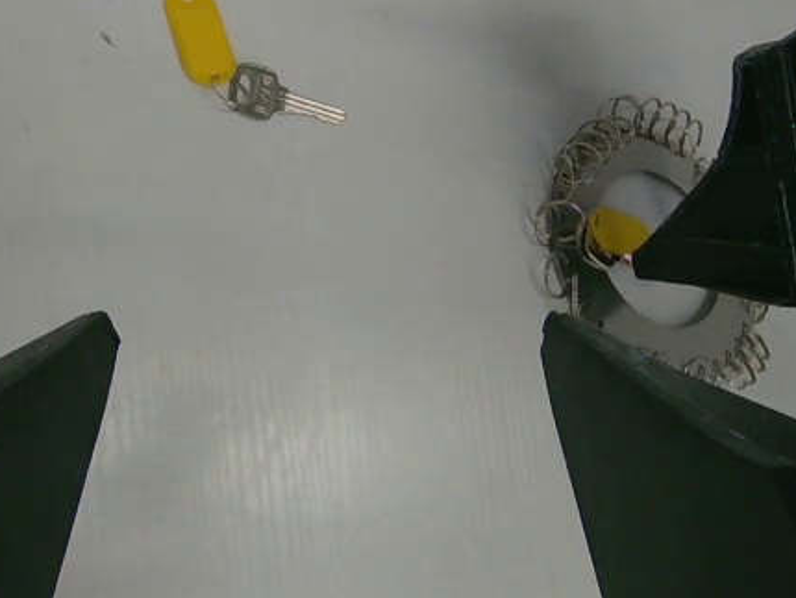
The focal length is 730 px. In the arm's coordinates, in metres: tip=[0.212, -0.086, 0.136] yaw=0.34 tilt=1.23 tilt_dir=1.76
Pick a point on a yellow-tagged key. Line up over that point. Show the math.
Yellow-tagged key: pixel (191, 10)
Spot straight below the gripper: (190, 391)
Gap right in the picture ≈ -0.010 m
Gap up in the picture ≈ 0.156 m
Picture right, in the arm's axes = (cos(yaw), sin(yaw)) = (cos(0.34), sin(0.34)) = (0.943, 0.333)
Picture up, in the arm's axes = (-sin(yaw), cos(yaw)) = (-0.333, 0.943)
Move = gap right × picture right + gap up × picture up = -0.010 × (0.943, 0.333) + 0.156 × (-0.333, 0.943) = (-0.061, 0.144) m
Goal = tip + move = (0.212, -0.086) + (-0.061, 0.144) = (0.151, 0.058) m
Length of the move = √((-0.061)² + 0.144²) = 0.156 m
Lined up before moving (within 0.02 m)? 0.156 ≥ 0.02, so no
